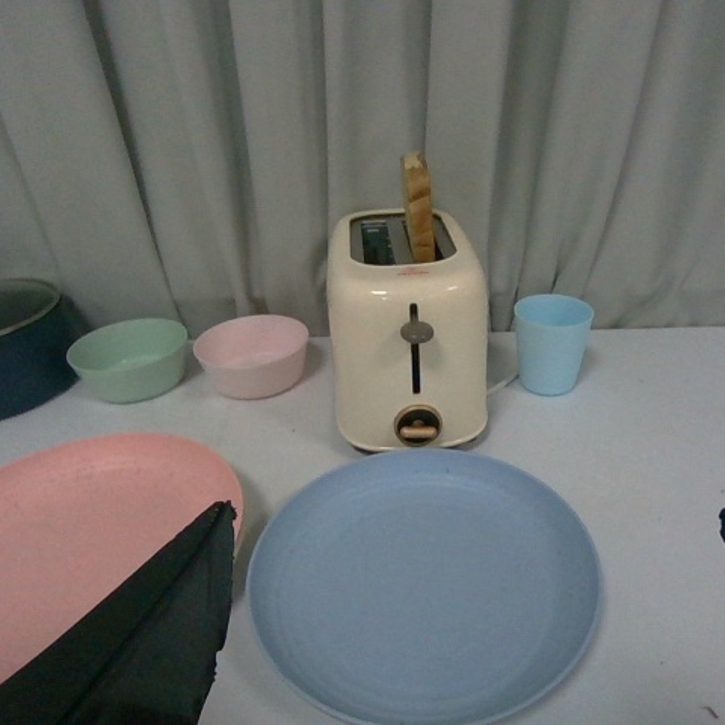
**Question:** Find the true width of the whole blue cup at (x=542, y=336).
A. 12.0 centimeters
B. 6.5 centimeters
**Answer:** B

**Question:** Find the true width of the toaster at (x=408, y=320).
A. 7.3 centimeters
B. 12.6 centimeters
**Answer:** B

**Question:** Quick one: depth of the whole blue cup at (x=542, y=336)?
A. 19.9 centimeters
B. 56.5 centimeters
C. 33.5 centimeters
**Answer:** B

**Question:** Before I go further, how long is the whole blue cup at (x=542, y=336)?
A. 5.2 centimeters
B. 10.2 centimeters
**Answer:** B

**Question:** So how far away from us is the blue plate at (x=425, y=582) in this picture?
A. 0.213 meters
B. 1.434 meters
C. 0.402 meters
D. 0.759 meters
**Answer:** C

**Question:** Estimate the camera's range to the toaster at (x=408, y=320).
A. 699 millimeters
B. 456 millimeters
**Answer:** B

